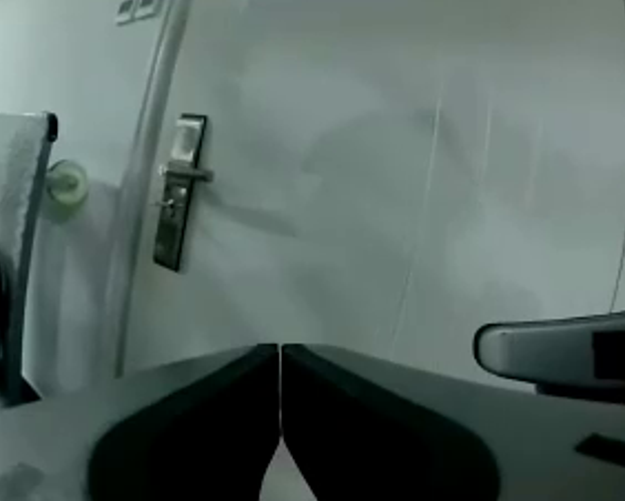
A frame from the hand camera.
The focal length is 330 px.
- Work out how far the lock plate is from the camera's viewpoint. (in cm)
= 63.7
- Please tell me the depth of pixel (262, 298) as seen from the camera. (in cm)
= 59.8
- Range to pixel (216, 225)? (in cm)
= 62.4
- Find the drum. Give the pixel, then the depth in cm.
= can't see any drum
